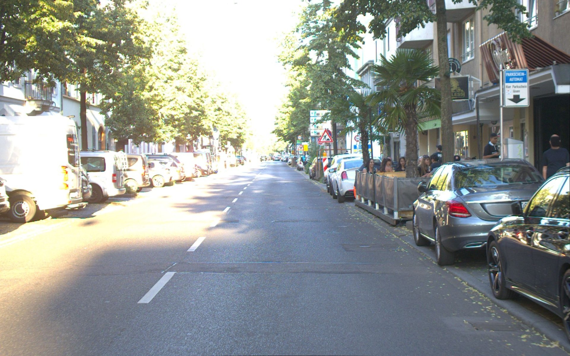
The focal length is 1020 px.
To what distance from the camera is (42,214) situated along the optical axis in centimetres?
2484

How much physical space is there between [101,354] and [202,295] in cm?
346

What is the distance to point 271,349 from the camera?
327 inches

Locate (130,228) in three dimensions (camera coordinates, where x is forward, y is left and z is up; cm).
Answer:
(2297, 346, -122)

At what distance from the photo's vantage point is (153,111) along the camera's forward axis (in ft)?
184

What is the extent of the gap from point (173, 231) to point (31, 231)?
129 inches

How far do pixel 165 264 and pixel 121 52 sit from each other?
27361 mm

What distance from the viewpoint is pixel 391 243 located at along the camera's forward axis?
18.4 m

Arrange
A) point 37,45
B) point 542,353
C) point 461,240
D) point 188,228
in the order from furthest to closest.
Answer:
1. point 37,45
2. point 188,228
3. point 461,240
4. point 542,353

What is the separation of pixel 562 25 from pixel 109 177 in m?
16.7

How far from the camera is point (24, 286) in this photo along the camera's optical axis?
12.8 metres

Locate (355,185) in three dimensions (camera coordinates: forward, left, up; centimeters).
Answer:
(3415, -243, -37)

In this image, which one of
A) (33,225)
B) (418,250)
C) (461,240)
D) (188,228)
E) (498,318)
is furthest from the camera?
(33,225)

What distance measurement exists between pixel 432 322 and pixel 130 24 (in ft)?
102

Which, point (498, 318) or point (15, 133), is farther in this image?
point (15, 133)

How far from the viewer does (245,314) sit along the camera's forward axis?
400 inches

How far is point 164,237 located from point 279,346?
1179cm

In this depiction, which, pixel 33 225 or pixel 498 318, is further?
pixel 33 225

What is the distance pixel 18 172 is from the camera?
2483 cm

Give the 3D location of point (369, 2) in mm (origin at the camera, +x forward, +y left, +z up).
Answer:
(22100, -1872, 3705)

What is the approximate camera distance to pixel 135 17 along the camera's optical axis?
38.6m

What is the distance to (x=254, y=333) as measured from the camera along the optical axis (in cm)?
908
